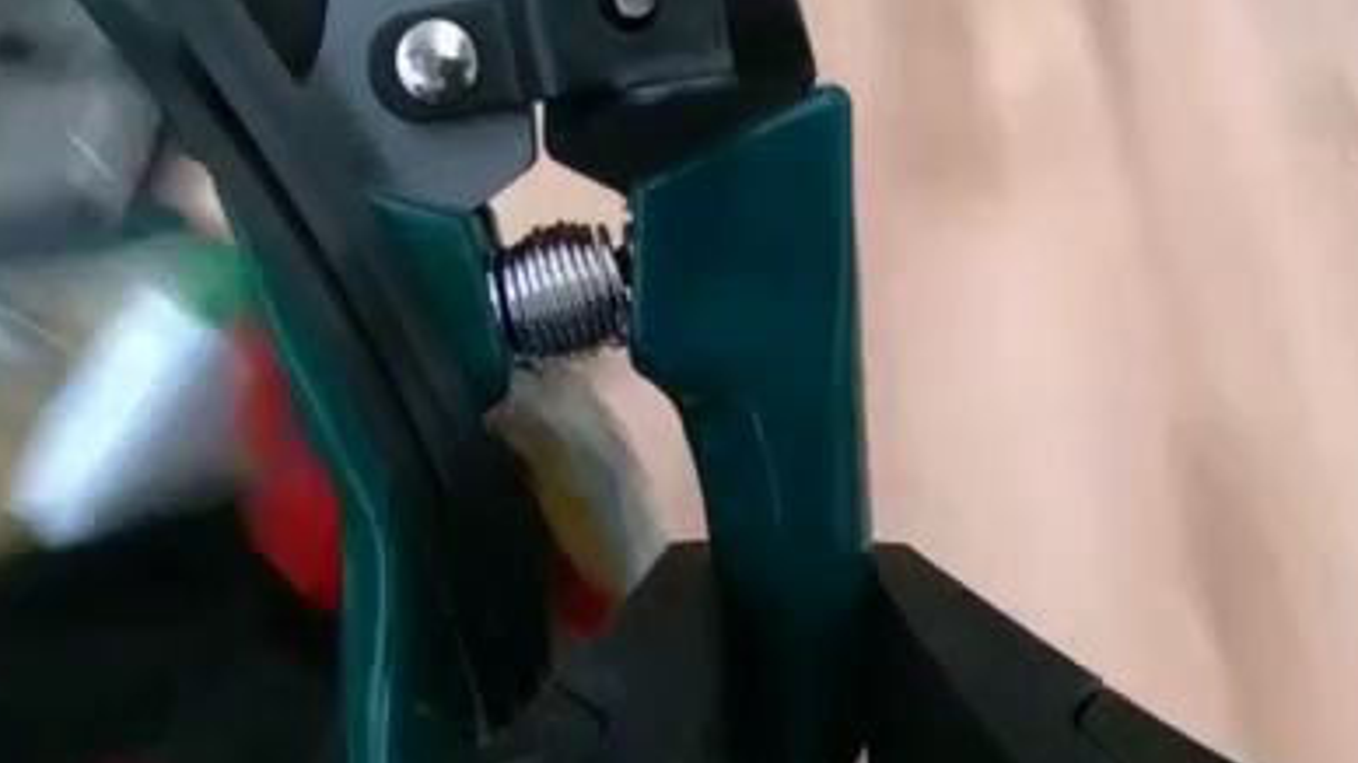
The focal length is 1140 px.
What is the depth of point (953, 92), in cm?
46.2
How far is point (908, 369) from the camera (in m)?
0.40
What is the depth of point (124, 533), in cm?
23.6
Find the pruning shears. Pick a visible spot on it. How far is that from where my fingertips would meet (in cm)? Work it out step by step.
Where the fingertips would meet: pixel (797, 608), depth ~ 11.0 cm
Pruning shears: pixel (610, 295), depth ~ 8.8 cm
Forward = object depth - fingertip depth = 8.8 - 11.0 = -2.2 cm
Right of the fingertips ~ -1.6 cm
Down from the fingertips ~ -2.8 cm
Distance = sqrt(forward**2 + right**2 + down**2) = sqrt((-2.2)**2 + (-1.6)**2 + (-2.8)**2) = 3.9 cm
